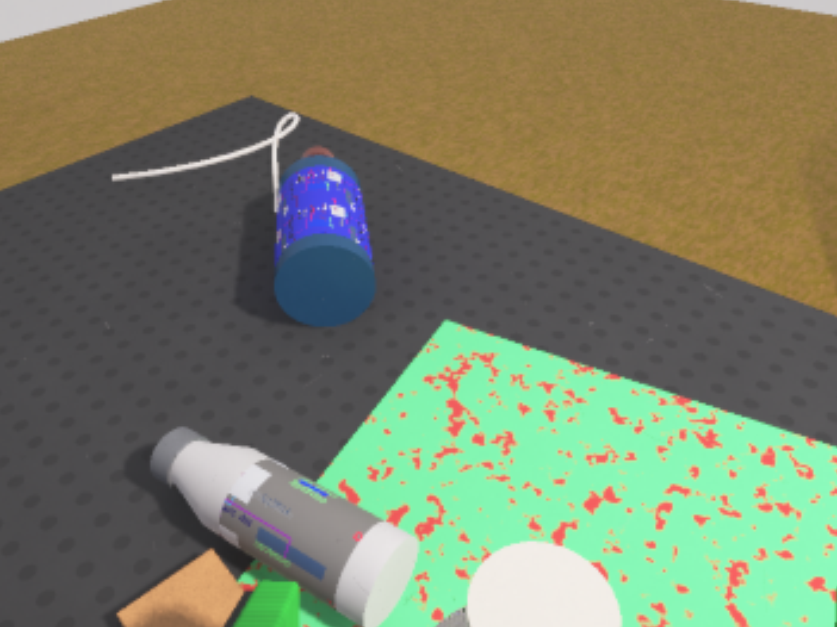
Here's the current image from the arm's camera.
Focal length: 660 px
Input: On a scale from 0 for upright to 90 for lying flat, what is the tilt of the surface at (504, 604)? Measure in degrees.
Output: 90°
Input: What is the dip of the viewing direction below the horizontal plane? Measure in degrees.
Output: 39°
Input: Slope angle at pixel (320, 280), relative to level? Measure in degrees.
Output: 90°
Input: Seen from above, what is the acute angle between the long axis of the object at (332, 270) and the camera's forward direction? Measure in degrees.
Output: 7°
